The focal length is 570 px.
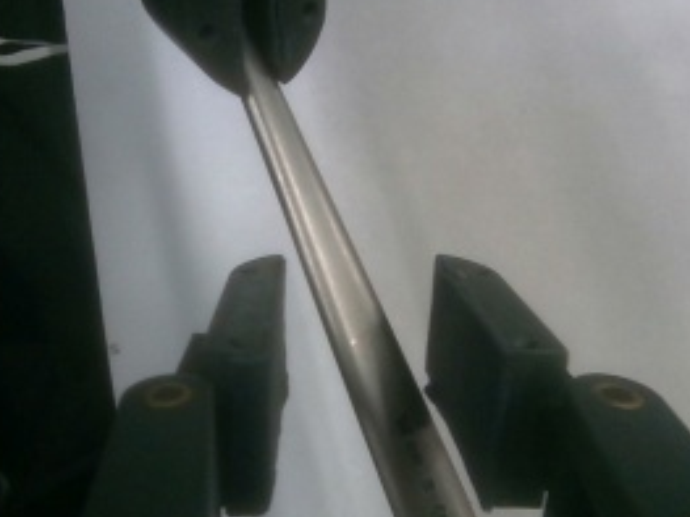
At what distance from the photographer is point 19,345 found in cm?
19.8

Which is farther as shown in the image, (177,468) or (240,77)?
(240,77)

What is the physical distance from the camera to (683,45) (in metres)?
0.212

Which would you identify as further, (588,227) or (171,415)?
(588,227)

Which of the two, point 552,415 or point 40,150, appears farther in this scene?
point 40,150

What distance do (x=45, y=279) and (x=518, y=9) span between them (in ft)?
0.652

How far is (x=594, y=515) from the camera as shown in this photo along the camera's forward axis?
62 mm

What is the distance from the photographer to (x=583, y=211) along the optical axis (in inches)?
7.37

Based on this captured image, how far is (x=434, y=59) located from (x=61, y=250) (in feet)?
0.502

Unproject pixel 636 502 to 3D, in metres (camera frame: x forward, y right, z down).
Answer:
(0.054, 0.027, 0.022)

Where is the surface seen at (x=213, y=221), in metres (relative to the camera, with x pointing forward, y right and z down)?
(0.170, -0.040, -0.011)

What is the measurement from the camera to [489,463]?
0.257 feet

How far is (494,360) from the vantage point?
7.6 cm

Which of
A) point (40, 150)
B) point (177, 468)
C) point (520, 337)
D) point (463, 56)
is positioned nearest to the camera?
point (177, 468)

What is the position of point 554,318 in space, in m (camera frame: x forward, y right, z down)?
(0.175, 0.062, 0.018)

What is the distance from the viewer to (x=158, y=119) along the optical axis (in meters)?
0.177

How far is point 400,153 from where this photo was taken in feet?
0.606

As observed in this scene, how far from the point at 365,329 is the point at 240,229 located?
0.316 ft

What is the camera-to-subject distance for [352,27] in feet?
0.645

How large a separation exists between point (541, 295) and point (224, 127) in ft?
0.364

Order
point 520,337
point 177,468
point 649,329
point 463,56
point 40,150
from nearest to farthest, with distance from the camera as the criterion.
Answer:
point 177,468
point 520,337
point 649,329
point 463,56
point 40,150

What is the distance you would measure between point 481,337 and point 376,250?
0.095 m

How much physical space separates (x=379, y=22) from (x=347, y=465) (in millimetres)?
145
